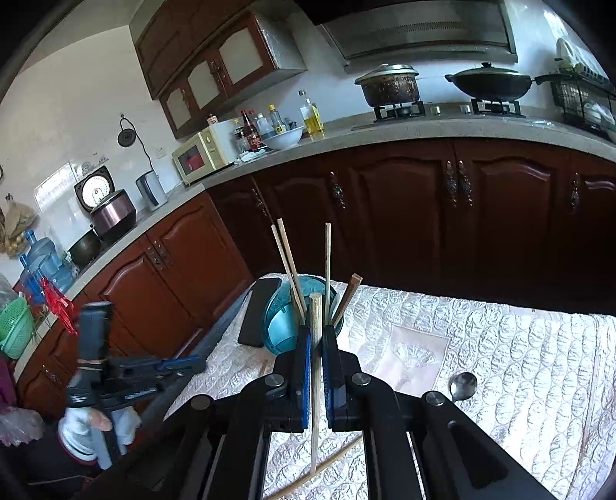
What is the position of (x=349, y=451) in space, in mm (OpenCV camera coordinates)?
(52, 240, 252)

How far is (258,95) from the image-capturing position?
1.196 m

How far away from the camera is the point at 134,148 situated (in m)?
1.147

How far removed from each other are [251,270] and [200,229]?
441 millimetres

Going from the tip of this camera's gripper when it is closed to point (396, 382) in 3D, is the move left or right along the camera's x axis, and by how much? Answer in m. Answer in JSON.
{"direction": "right", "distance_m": 0.127}

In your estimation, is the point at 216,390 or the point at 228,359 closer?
the point at 216,390

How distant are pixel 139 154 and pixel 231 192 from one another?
0.924 meters

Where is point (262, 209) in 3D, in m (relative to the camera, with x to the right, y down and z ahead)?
(-0.223, -0.299, 1.058)

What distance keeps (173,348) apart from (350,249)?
105.4cm

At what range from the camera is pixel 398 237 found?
817mm

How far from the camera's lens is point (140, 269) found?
0.924m

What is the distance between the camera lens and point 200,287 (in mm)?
1222

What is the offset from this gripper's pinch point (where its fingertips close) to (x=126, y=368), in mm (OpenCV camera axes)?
(-223, 78, 76)

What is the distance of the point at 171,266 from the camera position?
1.065 metres

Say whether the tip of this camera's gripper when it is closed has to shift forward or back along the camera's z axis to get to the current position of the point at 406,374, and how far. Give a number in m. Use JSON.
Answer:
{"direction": "forward", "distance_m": 0.185}

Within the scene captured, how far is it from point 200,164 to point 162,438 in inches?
63.16

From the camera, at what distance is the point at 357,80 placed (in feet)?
2.156

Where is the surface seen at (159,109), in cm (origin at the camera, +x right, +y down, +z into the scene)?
(-114.6, -125.0, 120.7)

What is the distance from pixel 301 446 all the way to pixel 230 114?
6.144ft

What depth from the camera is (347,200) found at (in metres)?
0.821

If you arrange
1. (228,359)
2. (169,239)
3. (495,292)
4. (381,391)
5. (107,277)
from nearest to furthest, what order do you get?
(381,391) < (228,359) < (495,292) < (107,277) < (169,239)

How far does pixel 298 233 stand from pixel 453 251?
0.658 meters

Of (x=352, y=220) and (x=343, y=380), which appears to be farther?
(x=352, y=220)

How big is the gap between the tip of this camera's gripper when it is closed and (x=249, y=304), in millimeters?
434

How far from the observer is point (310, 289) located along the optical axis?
1.175 ft

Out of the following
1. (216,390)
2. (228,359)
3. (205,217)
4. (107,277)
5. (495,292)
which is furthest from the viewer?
(205,217)

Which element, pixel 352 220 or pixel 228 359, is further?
pixel 352 220
